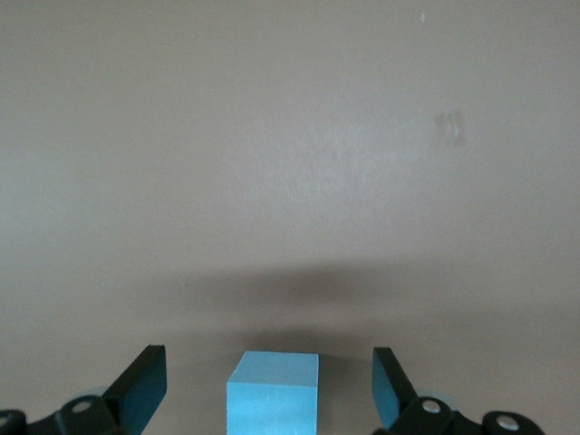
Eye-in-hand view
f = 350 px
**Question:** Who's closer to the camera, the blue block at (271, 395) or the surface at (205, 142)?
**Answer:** blue block at (271, 395)

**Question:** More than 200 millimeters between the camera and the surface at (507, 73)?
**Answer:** Yes.

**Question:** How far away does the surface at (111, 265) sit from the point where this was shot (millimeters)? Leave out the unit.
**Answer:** 296

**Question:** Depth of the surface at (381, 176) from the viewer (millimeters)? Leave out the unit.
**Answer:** 279

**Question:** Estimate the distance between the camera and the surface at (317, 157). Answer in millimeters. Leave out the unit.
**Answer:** 282

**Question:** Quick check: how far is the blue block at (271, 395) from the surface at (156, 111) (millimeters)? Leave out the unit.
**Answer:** 235

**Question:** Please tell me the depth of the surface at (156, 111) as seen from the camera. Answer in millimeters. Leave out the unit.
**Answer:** 289

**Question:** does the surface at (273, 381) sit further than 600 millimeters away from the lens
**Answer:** No.

